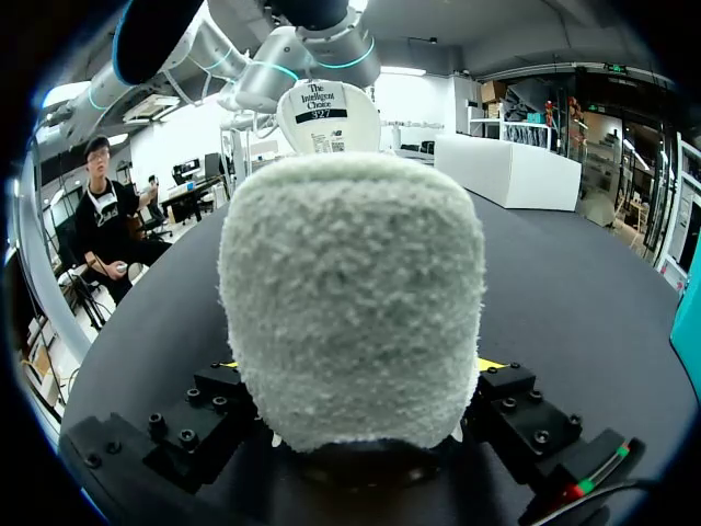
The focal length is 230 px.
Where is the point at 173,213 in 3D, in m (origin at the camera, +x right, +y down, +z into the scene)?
(-3.793, -1.115, 3.249)

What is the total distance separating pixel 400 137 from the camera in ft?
11.254

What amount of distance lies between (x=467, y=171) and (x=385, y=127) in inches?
144.43

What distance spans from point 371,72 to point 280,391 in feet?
1.513

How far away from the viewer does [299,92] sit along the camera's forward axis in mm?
112

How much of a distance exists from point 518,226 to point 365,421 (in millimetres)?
396

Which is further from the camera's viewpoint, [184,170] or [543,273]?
[184,170]

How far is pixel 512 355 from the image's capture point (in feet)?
0.419

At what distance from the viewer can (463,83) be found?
3.381m

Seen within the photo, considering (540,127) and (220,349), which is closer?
(220,349)

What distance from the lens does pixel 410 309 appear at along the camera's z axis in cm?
4.5

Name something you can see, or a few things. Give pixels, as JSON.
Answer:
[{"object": "tongue label", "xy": [326, 115]}]

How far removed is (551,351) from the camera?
0.122m

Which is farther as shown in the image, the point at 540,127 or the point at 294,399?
the point at 540,127

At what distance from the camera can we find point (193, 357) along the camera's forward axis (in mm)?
132

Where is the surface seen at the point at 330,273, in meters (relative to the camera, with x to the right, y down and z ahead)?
(-0.007, 0.001, 0.042)

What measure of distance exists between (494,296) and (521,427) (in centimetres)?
15.9

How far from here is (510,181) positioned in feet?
1.210
